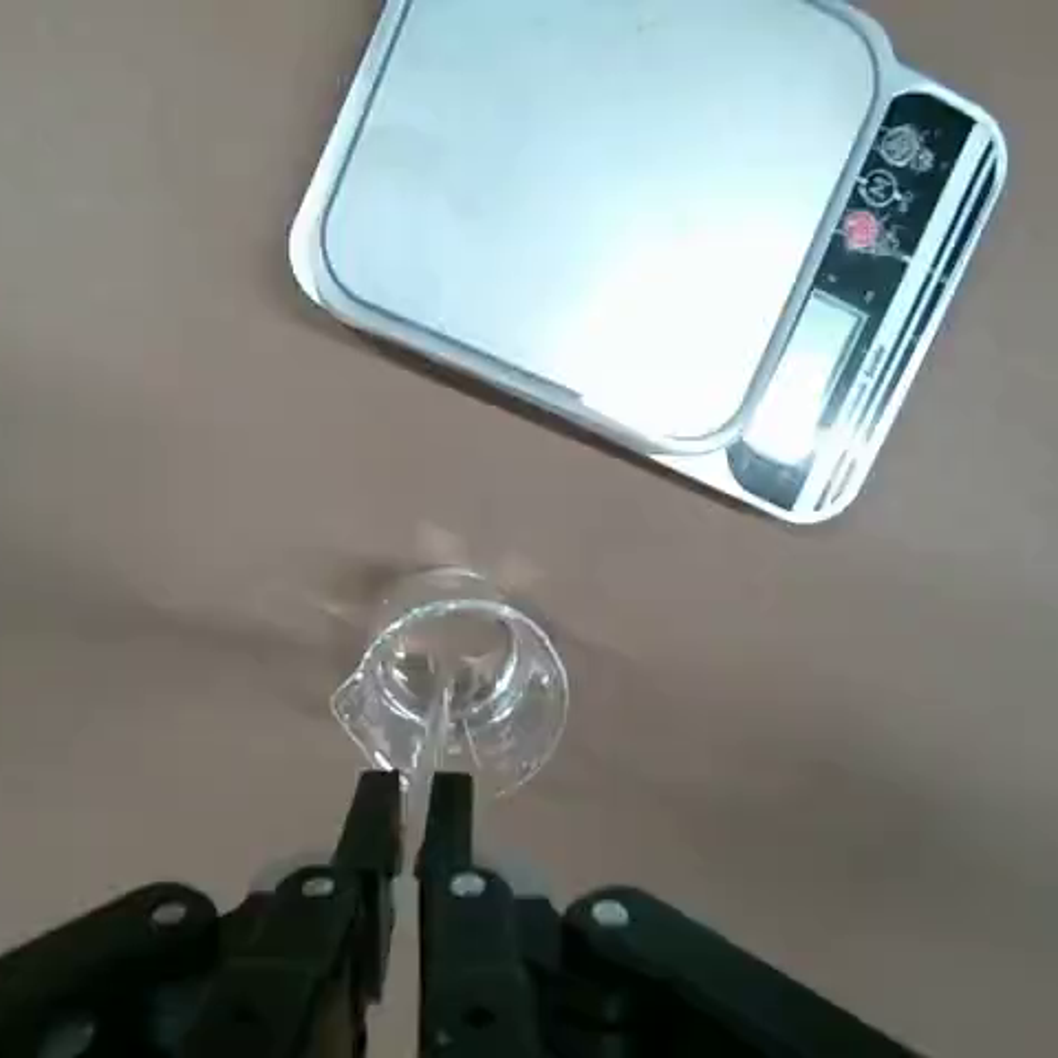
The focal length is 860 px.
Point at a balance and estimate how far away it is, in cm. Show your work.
Location: (638, 223)
Endpoints: (363, 57), (943, 321)
Span in pixels = sqrt((943 - 363)**2 + (321 - 57)**2) = 637 px
Actual span ~ 20.2 cm
Distance = focal length * actual span / span in pixels = 860 * 20.2 / 637 = 27.3 cm
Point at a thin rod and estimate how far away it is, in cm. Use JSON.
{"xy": [444, 710], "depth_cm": 25.0}
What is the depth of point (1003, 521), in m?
0.314
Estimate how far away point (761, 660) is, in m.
0.313
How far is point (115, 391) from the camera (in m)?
0.282
